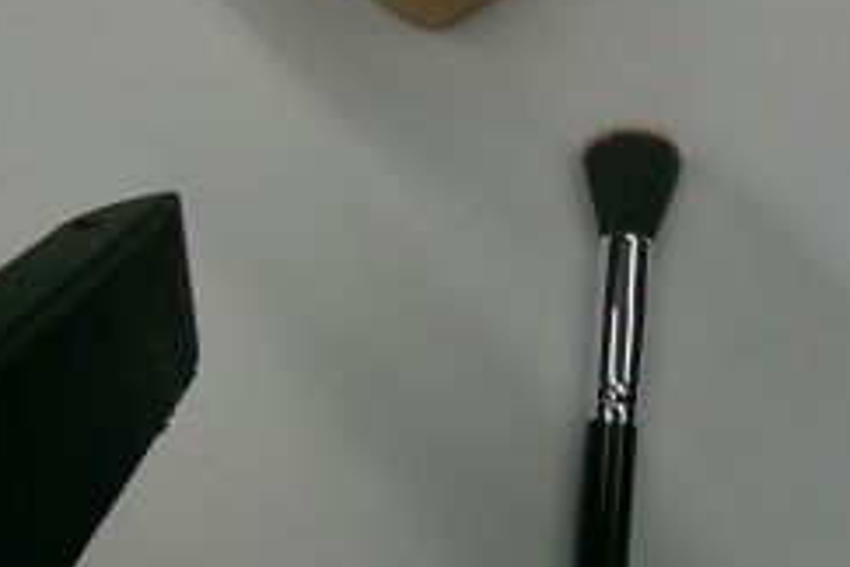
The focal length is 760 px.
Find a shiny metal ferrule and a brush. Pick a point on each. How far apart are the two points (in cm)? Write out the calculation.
Shiny metal ferrule: at (624, 250), depth: about 19.2 cm
Brush: at (634, 162), depth: about 19.7 cm
Gap across the image: about 2.2 cm
Depth gap = 19.7 - 19.2 = 0.5 cm
Total distance = sqrt(gap across the image^2 + depth gap^2) = sqrt(2.2^2 + 0.5^2) = 2.3 cm
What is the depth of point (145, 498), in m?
0.170
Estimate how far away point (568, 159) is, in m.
0.212
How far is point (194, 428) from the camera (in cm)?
17.6
